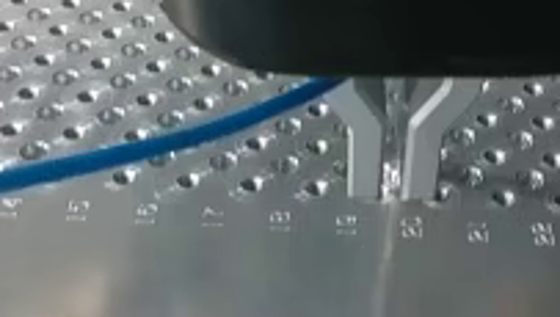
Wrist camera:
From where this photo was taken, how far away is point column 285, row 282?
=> 23.4 cm
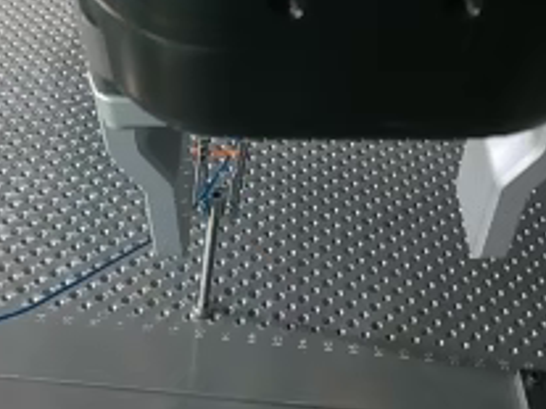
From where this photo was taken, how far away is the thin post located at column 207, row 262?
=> 58.8 cm
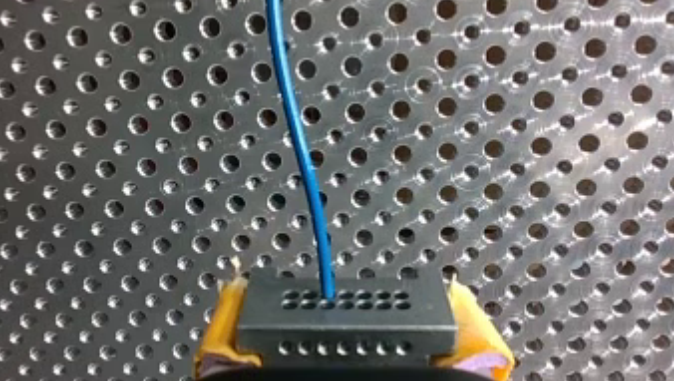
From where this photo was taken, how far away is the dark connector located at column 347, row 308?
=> 11.3 cm
